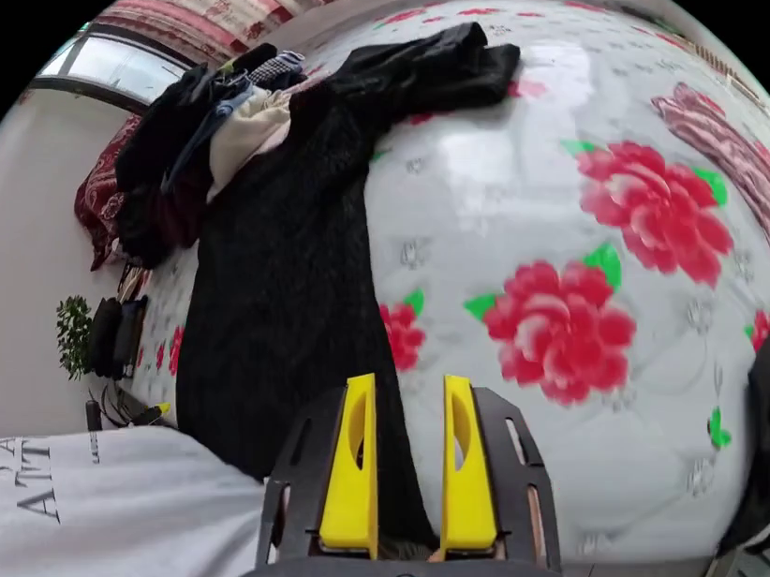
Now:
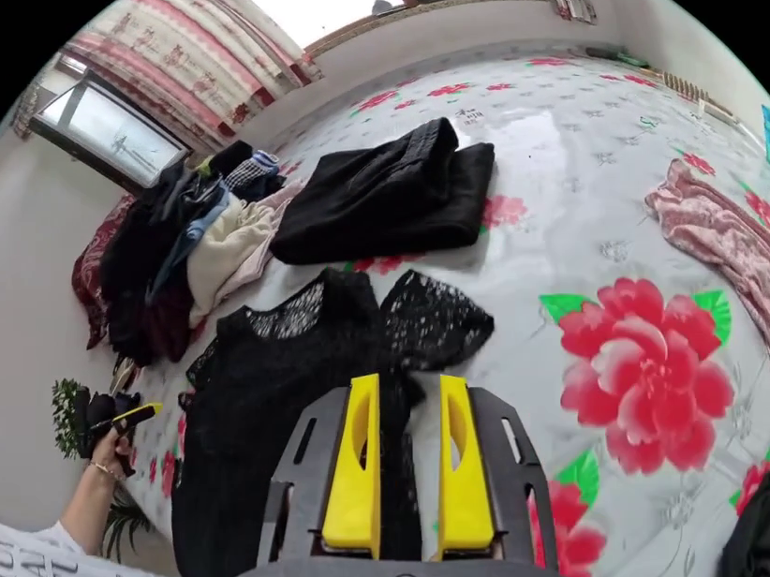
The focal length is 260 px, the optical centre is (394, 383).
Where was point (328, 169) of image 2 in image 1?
[360, 56]
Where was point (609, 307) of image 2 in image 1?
[618, 155]
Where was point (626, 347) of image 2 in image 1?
[633, 181]
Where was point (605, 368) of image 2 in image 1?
[617, 190]
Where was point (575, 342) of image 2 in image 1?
[589, 169]
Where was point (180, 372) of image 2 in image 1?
[192, 254]
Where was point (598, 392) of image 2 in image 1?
[612, 205]
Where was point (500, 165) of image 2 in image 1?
[526, 62]
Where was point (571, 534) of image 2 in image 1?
[603, 314]
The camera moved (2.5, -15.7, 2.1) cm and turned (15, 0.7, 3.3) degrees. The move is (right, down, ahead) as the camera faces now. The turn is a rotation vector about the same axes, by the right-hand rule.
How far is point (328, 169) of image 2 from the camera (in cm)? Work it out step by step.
Same point in image 1: (360, 56)
Lens distortion: too large to triangulate
Depth ≈ 43.7 cm
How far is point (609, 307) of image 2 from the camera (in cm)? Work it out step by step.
Same point in image 1: (618, 155)
Lens distortion: too large to triangulate
Depth ≈ 21.7 cm
